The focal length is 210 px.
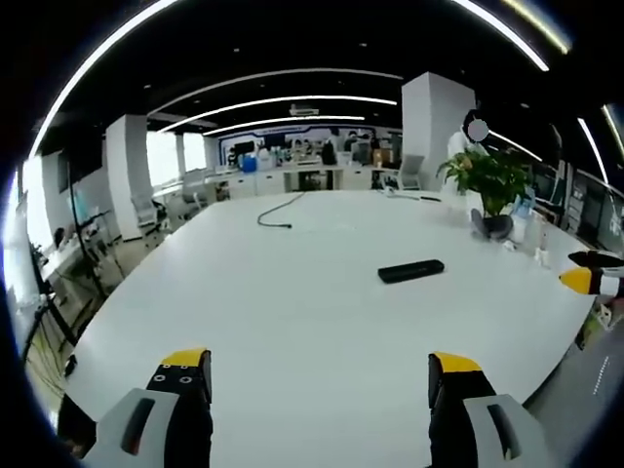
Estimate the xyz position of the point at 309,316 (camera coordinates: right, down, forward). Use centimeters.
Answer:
(-2.0, 9.8, 29.8)

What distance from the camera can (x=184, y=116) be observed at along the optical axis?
3591 millimetres

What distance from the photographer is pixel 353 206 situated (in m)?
0.831

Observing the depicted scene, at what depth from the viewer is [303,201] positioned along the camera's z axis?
3.027ft

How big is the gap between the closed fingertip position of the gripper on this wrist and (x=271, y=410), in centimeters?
13.5

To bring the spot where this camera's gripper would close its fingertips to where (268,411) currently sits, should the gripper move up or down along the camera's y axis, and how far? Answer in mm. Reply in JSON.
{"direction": "down", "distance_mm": 119}

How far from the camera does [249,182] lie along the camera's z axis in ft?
8.350

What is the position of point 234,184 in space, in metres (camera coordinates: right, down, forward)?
(-1.213, -0.907, 2.537)

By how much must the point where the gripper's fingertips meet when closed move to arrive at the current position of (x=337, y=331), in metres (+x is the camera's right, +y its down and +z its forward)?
(0.023, 0.061, 0.145)

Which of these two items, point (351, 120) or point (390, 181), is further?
point (351, 120)

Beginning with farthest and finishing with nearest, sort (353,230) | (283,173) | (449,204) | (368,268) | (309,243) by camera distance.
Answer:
1. (283,173)
2. (449,204)
3. (353,230)
4. (309,243)
5. (368,268)

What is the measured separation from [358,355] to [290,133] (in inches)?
231.54

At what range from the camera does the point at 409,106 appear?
2763 millimetres

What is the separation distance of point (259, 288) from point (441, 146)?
336.8cm

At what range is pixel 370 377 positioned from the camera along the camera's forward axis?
0.201 meters

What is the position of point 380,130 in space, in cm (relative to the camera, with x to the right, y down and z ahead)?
(167.0, -350.6, 508.3)

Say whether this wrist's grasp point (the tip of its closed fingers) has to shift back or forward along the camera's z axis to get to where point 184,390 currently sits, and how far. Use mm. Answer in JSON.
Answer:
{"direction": "back", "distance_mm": 69}

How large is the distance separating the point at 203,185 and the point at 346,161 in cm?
228.2

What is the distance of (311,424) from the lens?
0.500 feet

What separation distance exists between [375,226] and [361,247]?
0.502 ft

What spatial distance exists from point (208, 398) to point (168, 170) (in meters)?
5.801

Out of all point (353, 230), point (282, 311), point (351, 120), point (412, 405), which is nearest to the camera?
point (412, 405)

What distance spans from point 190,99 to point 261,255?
4929 mm

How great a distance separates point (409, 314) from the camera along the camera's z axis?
0.288 metres

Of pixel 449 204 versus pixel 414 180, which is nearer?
pixel 449 204

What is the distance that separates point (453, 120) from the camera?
2.288 metres

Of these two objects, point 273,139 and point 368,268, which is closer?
point 368,268
